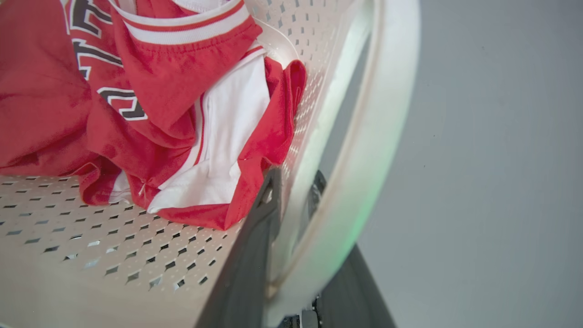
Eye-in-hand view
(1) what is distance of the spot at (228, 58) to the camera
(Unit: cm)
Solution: 19.0 centimetres.
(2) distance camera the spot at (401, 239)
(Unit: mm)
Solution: 318 millimetres.
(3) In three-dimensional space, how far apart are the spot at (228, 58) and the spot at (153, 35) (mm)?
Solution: 57 millimetres.
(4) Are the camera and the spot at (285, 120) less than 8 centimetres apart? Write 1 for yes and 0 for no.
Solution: 0
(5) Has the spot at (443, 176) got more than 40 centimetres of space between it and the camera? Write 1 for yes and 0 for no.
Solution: 0
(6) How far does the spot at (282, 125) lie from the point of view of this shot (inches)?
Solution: 7.6 inches.
